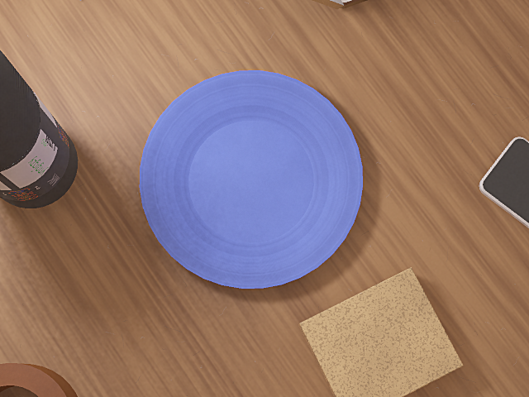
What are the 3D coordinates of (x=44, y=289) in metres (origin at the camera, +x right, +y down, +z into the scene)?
(-0.208, 0.086, 0.858)

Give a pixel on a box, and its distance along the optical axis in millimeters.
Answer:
(381, 341), 821 millimeters

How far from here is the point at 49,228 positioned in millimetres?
869

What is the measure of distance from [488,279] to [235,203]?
9.87 inches

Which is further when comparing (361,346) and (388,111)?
(388,111)

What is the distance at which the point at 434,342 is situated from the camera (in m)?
0.82

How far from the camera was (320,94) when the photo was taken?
2.866ft

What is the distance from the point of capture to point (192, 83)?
2.947 ft

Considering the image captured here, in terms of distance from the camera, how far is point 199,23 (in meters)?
0.91

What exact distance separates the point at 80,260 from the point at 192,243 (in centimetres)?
10.9

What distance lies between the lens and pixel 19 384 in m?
0.79

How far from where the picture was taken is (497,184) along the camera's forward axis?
2.858 ft

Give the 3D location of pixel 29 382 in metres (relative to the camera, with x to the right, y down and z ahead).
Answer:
(-0.206, 0.161, 0.794)

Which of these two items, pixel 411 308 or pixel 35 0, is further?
pixel 35 0

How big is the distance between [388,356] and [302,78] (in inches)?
11.14

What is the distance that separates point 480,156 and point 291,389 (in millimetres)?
290

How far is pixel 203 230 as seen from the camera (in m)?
0.86
